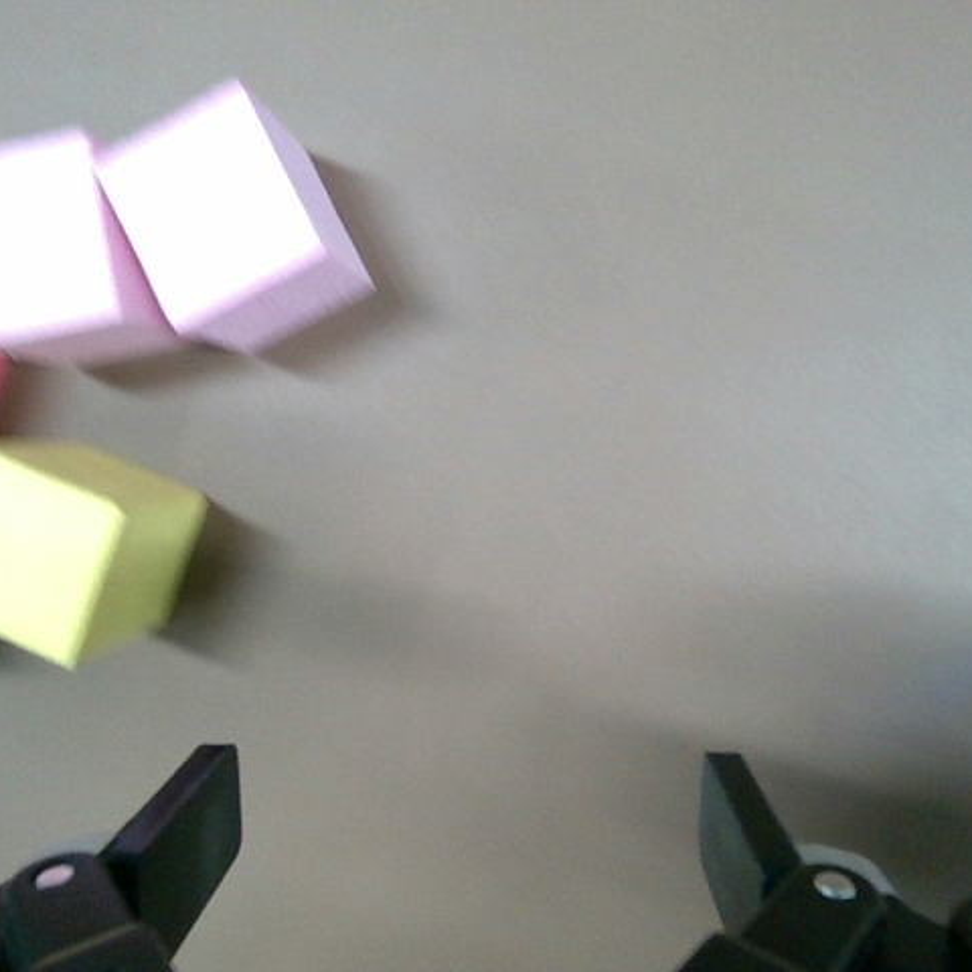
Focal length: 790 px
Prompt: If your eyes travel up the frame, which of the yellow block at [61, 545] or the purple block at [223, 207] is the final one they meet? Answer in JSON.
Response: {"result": "the purple block"}

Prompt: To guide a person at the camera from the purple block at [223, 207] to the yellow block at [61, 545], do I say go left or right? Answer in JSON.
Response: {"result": "left"}

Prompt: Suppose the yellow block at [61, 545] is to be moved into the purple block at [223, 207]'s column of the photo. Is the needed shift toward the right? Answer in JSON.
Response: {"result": "yes"}

